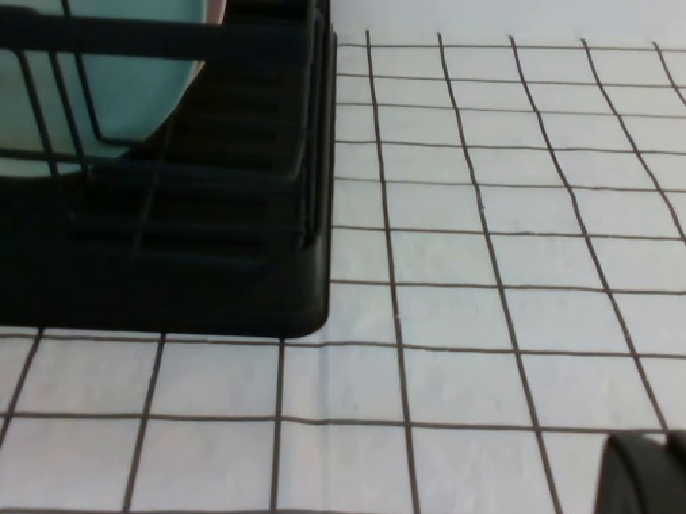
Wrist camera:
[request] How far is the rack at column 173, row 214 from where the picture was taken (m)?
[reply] Maybe 0.380 metres.
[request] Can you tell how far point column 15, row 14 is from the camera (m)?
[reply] Estimated at 0.283 metres.
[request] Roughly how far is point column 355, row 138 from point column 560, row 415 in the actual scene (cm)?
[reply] That's roughly 21.7 centimetres.
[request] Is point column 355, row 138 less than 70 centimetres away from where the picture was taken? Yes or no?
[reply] yes
